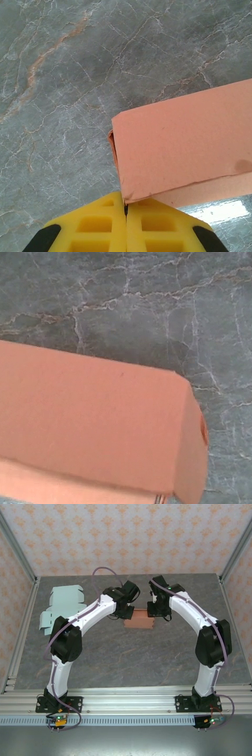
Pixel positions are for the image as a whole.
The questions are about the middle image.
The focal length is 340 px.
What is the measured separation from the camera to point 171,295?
0.201 m

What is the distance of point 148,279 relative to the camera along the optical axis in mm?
202

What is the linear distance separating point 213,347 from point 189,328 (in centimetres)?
1.8

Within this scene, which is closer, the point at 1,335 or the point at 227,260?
the point at 227,260

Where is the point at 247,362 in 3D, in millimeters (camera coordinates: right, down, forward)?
(70, -9, 197)

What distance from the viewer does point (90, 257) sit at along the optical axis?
0.207 metres

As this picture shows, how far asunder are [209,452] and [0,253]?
0.571ft

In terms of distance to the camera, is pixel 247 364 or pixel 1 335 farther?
pixel 1 335

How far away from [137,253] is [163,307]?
34 millimetres

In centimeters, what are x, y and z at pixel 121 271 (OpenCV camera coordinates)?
(-0.2, -6.2, 20.4)

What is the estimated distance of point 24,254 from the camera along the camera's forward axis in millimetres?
212

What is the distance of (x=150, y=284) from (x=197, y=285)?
0.027 meters

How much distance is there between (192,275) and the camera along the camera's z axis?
0.651 ft

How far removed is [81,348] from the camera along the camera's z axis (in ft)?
0.693

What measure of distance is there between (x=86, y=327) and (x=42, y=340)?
0.029 m

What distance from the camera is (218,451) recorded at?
0.665ft

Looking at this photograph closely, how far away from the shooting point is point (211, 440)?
20.3 cm

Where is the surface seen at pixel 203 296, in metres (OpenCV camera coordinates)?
(0.044, -0.047, 0.198)

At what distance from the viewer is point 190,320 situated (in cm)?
20.0
